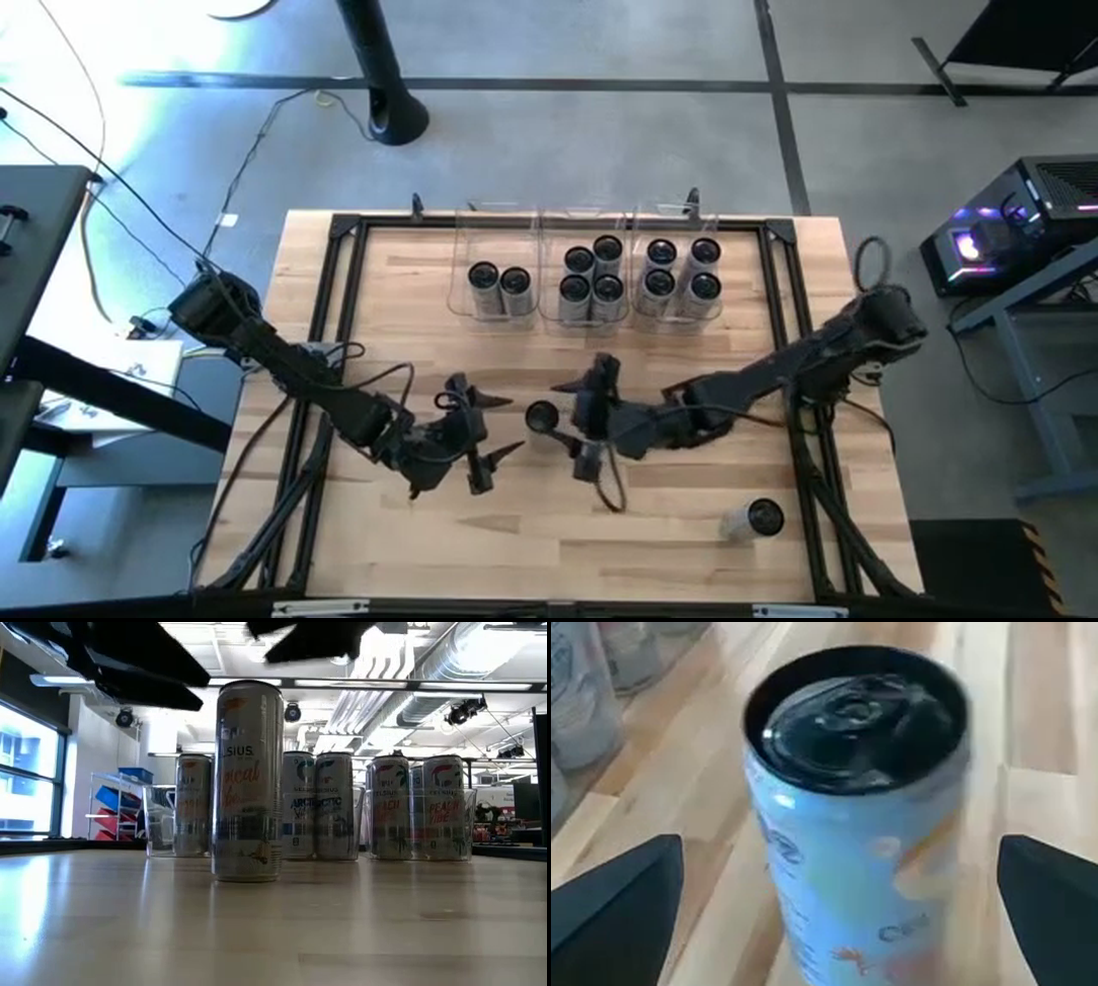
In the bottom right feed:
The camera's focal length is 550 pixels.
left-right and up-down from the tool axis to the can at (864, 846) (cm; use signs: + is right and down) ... 0.4, 0.0
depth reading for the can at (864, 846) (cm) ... 11.5
